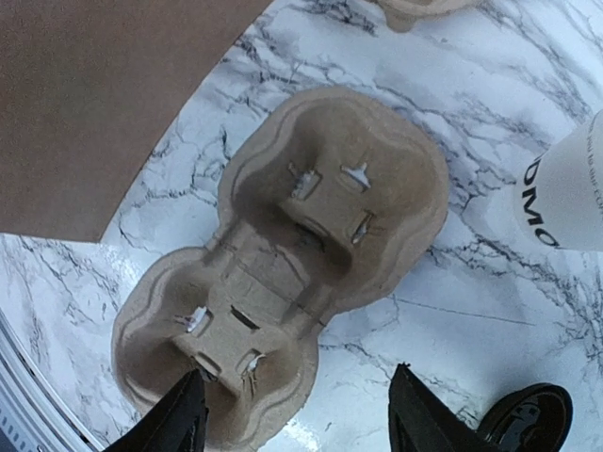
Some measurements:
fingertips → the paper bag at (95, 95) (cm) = 16
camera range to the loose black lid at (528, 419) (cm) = 17
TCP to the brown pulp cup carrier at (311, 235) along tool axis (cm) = 11
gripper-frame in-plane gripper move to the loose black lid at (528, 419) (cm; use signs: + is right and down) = [+17, +11]
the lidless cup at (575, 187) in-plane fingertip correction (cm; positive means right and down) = [+14, -5]
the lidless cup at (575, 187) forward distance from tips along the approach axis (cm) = 5
